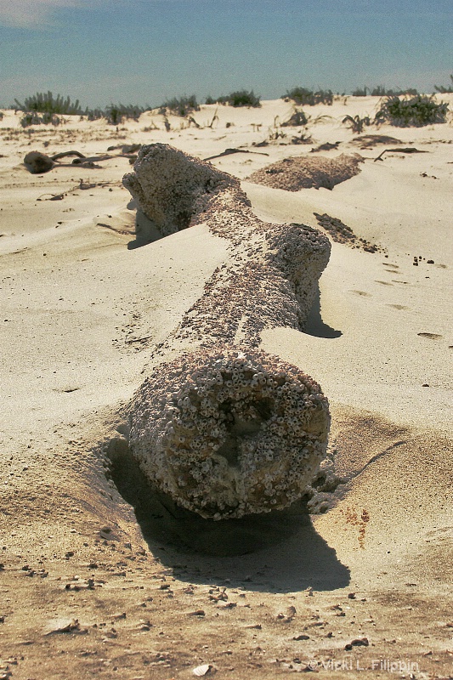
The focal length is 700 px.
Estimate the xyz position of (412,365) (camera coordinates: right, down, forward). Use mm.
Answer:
(1001, 139, 3740)

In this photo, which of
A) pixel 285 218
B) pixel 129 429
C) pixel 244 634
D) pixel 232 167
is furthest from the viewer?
pixel 232 167

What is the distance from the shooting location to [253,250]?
4.33 metres

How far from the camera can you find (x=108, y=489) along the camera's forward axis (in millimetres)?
2674

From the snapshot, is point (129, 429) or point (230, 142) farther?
point (230, 142)

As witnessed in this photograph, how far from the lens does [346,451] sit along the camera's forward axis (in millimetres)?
2941

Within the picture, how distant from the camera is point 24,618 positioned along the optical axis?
185 centimetres

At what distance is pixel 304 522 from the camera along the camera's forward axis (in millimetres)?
2725

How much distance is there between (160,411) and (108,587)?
72cm

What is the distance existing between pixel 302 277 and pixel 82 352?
55.4 inches

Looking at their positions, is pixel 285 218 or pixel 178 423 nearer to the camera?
pixel 178 423

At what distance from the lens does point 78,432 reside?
2818 mm

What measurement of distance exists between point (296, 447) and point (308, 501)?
39 cm

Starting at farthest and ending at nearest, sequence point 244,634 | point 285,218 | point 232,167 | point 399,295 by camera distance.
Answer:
1. point 232,167
2. point 285,218
3. point 399,295
4. point 244,634

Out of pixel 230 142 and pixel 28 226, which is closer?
pixel 28 226

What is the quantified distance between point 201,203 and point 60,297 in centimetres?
160

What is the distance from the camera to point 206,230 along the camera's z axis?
199 inches

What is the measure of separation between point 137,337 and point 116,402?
86 centimetres

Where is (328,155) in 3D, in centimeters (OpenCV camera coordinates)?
(140, -253, 957)

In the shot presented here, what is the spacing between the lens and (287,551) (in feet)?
8.33

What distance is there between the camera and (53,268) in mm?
5125

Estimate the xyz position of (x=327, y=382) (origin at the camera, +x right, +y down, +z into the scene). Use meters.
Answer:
(0.49, 0.20, 3.36)

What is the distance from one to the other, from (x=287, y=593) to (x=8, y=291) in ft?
10.6
